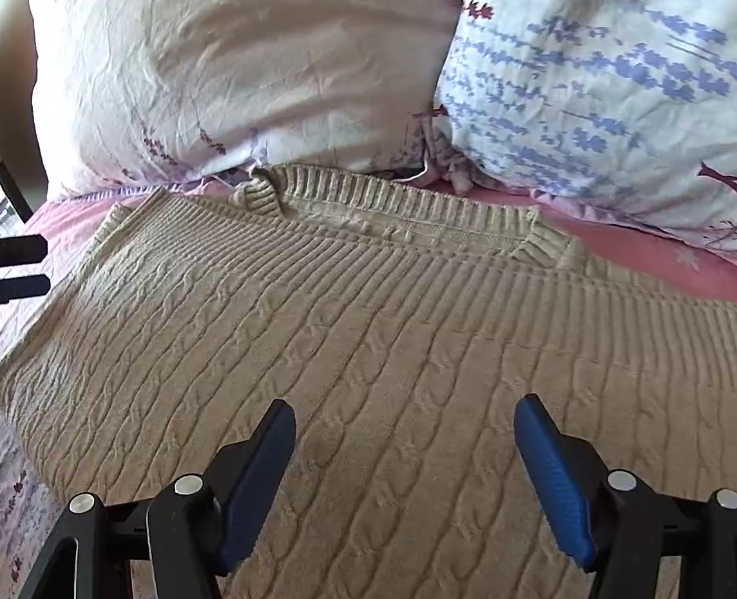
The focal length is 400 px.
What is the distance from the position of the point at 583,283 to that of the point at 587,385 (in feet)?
0.210

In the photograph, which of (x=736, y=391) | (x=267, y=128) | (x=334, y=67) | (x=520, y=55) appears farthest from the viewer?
(x=267, y=128)

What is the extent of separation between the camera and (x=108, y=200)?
365 mm

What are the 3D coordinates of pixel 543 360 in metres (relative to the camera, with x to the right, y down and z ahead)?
(0.066, 0.023, 0.140)

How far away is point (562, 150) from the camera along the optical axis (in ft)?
0.561

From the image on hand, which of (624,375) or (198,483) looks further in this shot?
(624,375)

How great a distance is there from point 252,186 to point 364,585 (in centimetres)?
25.1

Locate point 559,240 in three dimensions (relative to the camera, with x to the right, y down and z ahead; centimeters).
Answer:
(9.8, -3.1, 18.7)

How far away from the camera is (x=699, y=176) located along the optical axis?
0.133 meters

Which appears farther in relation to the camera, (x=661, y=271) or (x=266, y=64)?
(x=266, y=64)

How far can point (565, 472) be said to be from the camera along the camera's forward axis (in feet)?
0.238

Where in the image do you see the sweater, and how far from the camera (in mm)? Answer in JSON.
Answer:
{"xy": [375, 322], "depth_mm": 165}

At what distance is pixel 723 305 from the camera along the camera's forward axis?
0.477 feet

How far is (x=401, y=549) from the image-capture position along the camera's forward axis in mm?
105

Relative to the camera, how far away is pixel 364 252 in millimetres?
205

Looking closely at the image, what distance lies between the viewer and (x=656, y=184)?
151 mm

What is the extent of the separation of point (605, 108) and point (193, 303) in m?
0.221

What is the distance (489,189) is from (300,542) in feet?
0.743
